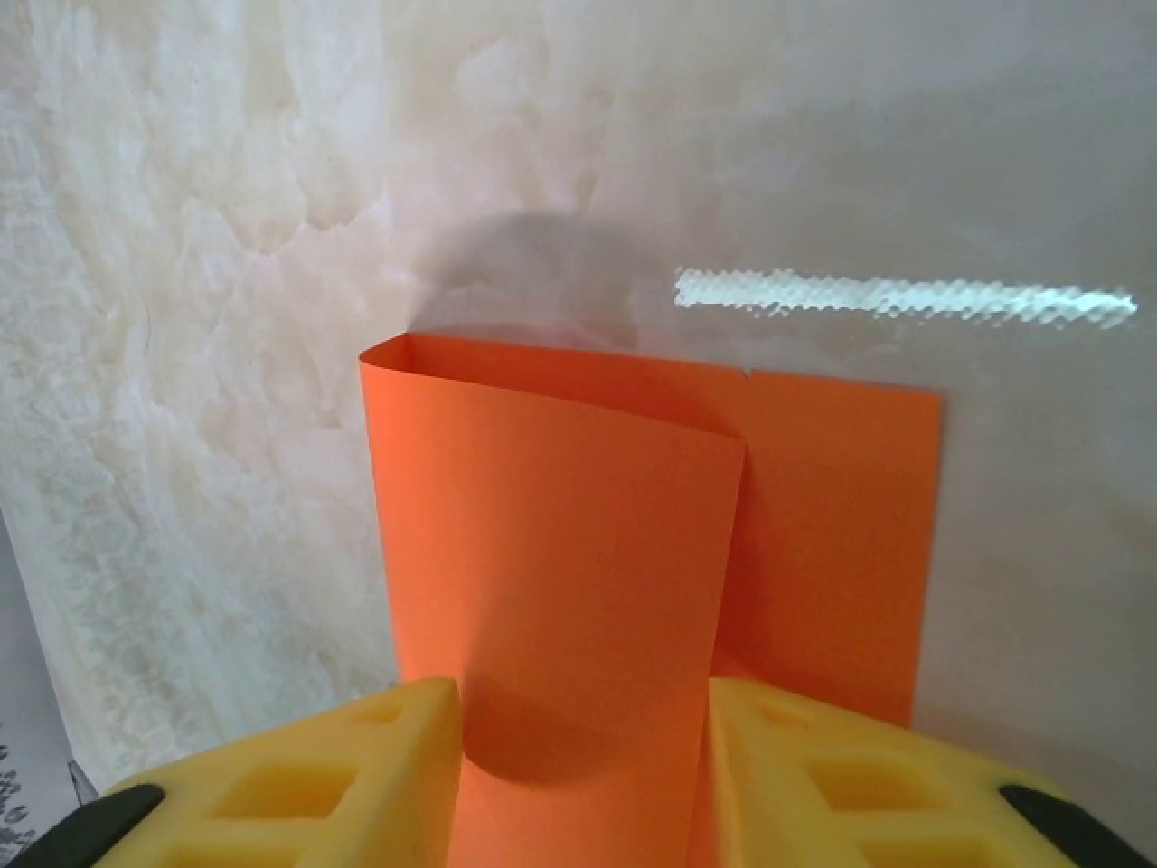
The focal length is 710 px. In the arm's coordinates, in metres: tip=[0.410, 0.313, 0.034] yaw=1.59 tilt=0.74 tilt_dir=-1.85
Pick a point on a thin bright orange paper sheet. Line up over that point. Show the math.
Thin bright orange paper sheet: pixel (575, 514)
Going straight down, the gripper lands at: (638, 672)
Error right in the picture: about -0.011 m
Error up in the picture: about 0.022 m
Picture right, in the arm's axes = (cos(yaw), sin(yaw)) = (cos(1.59), sin(1.59)) = (-0.019, 1.000)
Picture up, in the arm's axes = (-sin(yaw), cos(yaw)) = (-1.000, -0.019)
Move = error right * picture right + error up * picture up = -0.011 * (-0.019, 1.000) + 0.022 * (-1.000, -0.019) = (-0.022, -0.011) m
New position = tip + move = (0.410, 0.313) + (-0.022, -0.011) = (0.388, 0.302) m
Distance to move = sqrt((-0.022)^2 + (-0.011)^2) = 0.025 m
Lined up to begin with (within 0.02 m)? 0.025 >= 0.02, so no
